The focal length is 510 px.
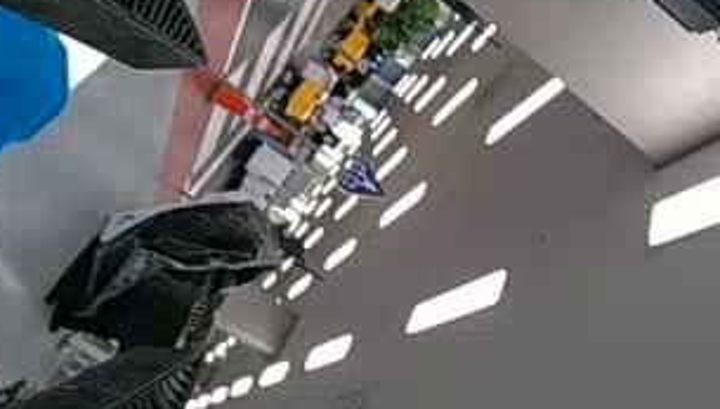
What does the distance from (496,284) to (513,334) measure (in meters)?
0.524

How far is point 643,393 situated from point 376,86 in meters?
10.273

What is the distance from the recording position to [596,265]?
2.629m

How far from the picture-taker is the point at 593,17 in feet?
7.401

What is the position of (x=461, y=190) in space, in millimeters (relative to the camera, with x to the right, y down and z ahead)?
(1026, -141, 5090)

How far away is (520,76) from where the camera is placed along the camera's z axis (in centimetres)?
577.0

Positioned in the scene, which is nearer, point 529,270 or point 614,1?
point 614,1

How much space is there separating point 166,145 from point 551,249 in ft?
11.479

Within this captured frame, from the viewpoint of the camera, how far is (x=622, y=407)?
1.943m

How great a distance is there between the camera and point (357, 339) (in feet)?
16.542

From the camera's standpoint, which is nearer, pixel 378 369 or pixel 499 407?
pixel 499 407

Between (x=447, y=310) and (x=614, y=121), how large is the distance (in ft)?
5.995

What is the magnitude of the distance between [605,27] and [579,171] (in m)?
1.307

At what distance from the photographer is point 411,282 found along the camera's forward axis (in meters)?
4.736

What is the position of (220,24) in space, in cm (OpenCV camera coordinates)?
(-107.9, -140.2, 405.8)

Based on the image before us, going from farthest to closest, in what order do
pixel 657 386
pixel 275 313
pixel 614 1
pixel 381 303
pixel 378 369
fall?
1. pixel 275 313
2. pixel 381 303
3. pixel 378 369
4. pixel 614 1
5. pixel 657 386

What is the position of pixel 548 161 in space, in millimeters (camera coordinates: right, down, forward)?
(1451, -325, 3837)

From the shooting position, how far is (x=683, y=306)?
1974 mm

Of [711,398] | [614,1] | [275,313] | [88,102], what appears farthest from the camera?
[275,313]

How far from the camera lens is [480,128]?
18.918 ft

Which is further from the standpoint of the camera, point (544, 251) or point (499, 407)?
point (544, 251)

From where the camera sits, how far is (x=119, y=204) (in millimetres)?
4344

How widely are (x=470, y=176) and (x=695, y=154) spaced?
2.699 meters
